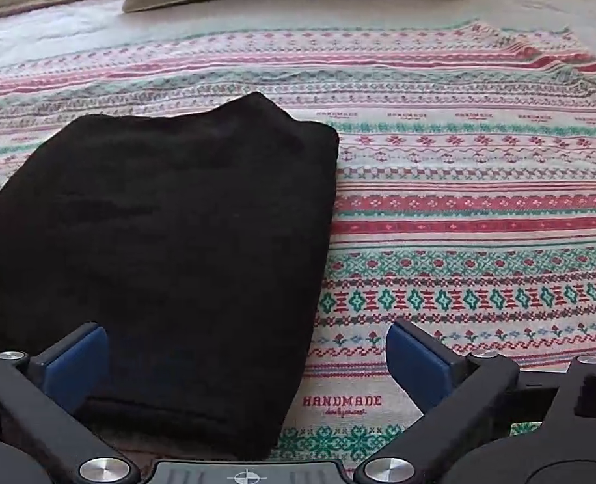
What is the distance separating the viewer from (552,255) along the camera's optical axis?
300 mm

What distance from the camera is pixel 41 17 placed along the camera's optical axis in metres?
0.933

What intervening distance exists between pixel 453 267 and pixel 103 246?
0.223 m

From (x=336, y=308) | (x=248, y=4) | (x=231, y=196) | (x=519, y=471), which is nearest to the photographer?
(x=519, y=471)

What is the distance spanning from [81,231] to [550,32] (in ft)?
2.310

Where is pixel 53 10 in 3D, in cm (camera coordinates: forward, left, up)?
(97.6, 59.1, 56.4)

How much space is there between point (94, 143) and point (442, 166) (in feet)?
0.960

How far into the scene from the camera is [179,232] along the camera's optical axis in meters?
0.300

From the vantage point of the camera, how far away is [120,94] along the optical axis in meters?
0.527

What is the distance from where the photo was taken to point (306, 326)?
250 millimetres

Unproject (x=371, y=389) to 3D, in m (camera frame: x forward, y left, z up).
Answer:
(0.239, -0.039, -0.075)

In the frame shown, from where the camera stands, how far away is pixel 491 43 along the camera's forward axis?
23.31 inches

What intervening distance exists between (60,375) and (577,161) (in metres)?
0.432

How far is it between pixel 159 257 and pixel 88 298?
5.0 cm

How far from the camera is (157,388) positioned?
0.693 ft

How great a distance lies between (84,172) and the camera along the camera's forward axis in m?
0.347

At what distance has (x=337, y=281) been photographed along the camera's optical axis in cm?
29.8

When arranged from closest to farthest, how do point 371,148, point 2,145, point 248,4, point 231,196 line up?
point 231,196, point 371,148, point 2,145, point 248,4

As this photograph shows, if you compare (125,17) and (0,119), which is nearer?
(0,119)

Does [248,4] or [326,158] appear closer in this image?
[326,158]

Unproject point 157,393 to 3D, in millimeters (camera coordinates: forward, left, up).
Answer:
(208, 63, -71)

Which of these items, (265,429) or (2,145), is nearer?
(265,429)

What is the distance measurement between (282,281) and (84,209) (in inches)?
6.05
